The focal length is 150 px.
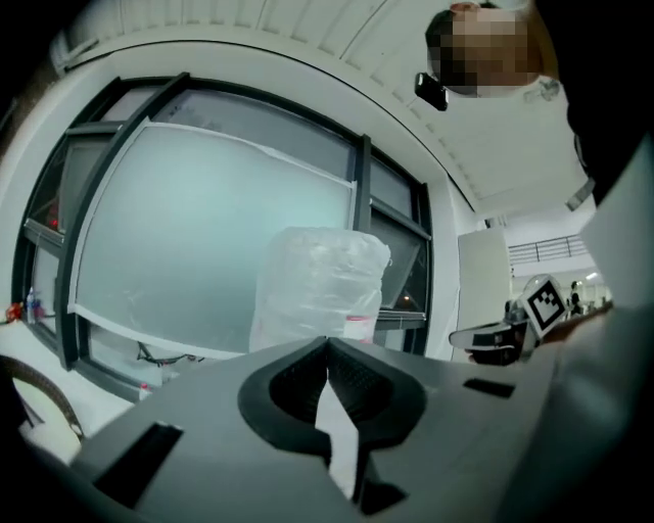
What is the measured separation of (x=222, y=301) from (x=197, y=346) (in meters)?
0.266

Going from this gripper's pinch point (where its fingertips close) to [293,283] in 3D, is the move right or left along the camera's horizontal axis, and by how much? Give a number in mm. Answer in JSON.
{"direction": "left", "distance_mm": 63}

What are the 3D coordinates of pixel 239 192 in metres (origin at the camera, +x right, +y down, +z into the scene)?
(-0.477, -0.376, 0.734)

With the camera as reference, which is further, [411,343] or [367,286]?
[411,343]

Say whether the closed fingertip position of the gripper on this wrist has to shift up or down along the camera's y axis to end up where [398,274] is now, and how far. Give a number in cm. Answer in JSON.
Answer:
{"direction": "down", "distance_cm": 6.0}

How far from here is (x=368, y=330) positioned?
26.2 cm

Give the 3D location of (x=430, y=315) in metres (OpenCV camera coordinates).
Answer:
(0.958, 0.499, 1.229)

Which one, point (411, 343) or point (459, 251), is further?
point (411, 343)

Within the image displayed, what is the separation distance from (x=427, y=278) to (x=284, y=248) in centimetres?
148.5

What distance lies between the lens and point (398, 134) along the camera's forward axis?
1084mm

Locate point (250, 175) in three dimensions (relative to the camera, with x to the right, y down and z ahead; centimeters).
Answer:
(-44.0, -49.8, 76.9)

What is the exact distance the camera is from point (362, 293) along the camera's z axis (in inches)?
10.13

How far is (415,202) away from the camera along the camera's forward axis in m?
1.606

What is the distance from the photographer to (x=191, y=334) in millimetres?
556

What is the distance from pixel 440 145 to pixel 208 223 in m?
2.258

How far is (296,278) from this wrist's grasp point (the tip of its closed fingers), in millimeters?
152

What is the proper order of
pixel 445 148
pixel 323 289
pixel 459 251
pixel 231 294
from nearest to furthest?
pixel 323 289, pixel 231 294, pixel 459 251, pixel 445 148

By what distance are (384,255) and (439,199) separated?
5.569 ft

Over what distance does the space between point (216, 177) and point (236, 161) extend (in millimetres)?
155

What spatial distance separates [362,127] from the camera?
109.6 centimetres

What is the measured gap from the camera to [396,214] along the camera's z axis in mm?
1164

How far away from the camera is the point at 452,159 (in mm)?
1371

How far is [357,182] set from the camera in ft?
3.556

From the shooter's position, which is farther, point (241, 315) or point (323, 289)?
point (241, 315)

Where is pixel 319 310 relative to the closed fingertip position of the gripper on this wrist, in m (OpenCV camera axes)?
(-0.020, 0.022, 0.123)

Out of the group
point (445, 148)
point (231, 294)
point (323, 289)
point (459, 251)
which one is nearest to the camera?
point (323, 289)

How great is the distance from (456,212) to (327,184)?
136.4cm
